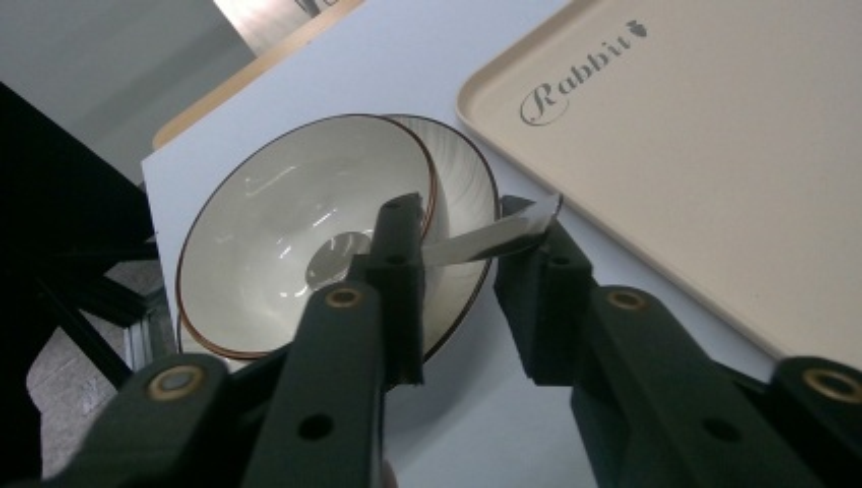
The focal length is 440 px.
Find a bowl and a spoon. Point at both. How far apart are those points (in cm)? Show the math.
Bowl: at (303, 194), depth ≈ 22.2 cm
Spoon: at (456, 249), depth ≈ 9.7 cm
Gap across the image ≈ 7.4 cm
Depth gap = 22.2 - 9.7 = 12.5 cm
Straight-line distance = √(gap across the image² + depth gap²) = √(7.4² + 12.5²) = 14.5 cm
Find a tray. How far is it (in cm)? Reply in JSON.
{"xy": [671, 106], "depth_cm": 23.2}
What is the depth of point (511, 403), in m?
0.180
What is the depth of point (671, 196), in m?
0.204
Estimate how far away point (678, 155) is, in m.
0.215
